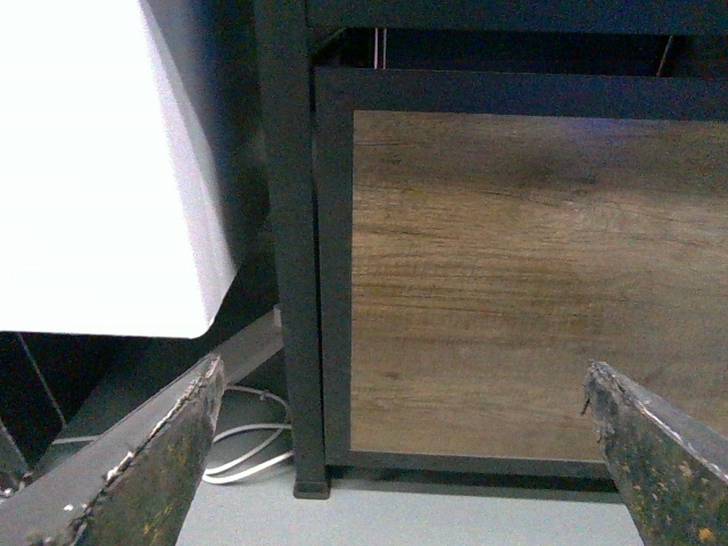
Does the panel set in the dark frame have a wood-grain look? Yes, the panel has a brown wood-grain look.
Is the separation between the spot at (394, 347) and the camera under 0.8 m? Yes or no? Yes.
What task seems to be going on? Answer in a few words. Unclear; the gripper is holding nothing
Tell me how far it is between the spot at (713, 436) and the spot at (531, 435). Roughly 0.48 m.
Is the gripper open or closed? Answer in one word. Open
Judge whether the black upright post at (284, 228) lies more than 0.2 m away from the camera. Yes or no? Yes.
